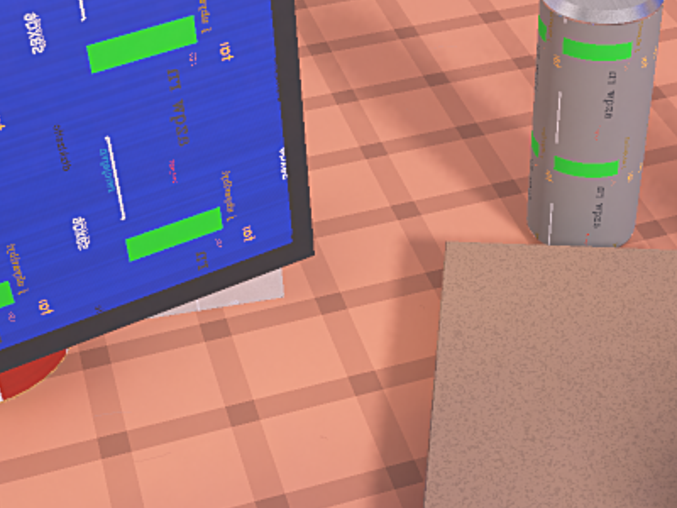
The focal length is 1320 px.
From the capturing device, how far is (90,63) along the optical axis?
1.391 ft

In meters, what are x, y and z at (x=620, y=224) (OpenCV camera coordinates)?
(0.133, -0.014, 0.618)

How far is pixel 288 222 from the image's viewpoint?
0.503m

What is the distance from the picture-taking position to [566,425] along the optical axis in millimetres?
519

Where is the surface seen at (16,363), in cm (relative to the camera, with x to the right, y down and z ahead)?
(-11.5, 3.9, 47.9)

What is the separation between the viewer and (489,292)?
58.2 cm

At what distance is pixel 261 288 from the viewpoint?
61.2cm

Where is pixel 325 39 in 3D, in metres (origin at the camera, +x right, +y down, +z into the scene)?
(-0.007, -0.128, 0.794)

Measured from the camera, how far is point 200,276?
19.59 inches

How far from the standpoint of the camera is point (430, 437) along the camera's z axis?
51.8cm

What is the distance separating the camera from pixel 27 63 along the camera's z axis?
0.414 m

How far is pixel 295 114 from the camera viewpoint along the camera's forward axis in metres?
0.475
